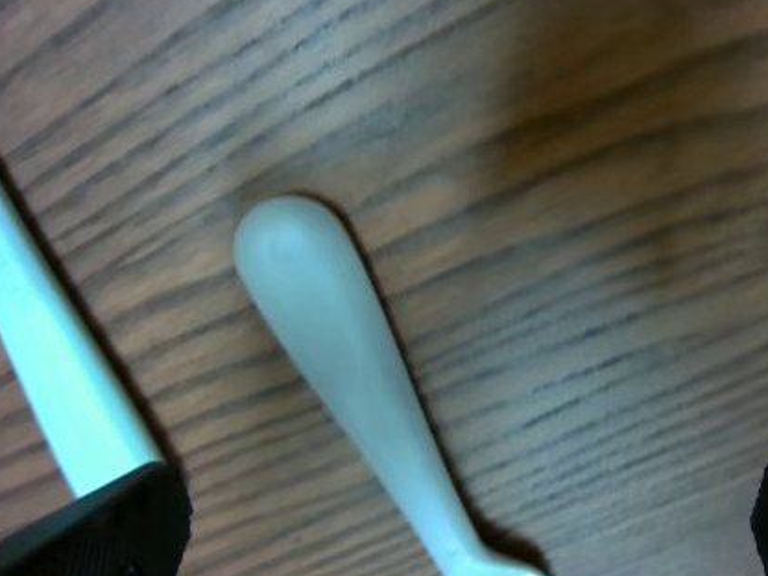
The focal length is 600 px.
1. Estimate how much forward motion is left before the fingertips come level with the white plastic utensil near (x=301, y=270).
3.4 centimetres
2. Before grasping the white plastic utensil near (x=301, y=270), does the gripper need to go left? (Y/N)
Y
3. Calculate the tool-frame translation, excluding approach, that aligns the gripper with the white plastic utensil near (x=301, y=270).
3.1 centimetres to the left, 2.4 centimetres up
